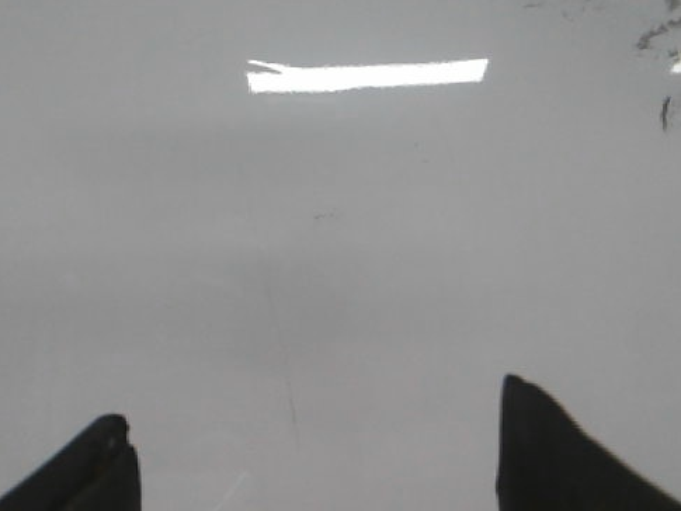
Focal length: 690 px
The distance from the camera to pixel [438, 162] is three hundred twenty-one millimetres.
Pixel [4, 164] has a depth from the camera of three hundred fifteen millimetres.
From the viewpoint of this photo, pixel [612, 281] is three hundred thirty-five millimetres away.
Pixel [514, 51] has a depth from the camera of three hundred thirteen millimetres.
A string stretched from pixel [612, 281] to pixel [514, 51] would measure one hundred seventeen millimetres.
